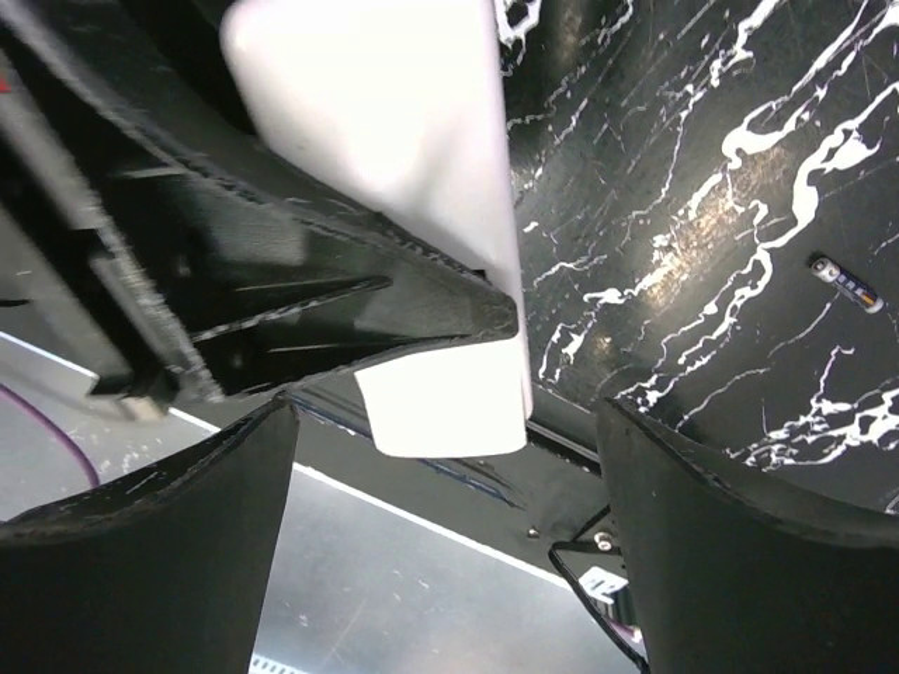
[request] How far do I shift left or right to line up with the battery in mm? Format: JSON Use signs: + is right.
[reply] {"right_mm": 195}
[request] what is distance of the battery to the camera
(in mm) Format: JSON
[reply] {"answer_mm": 283}
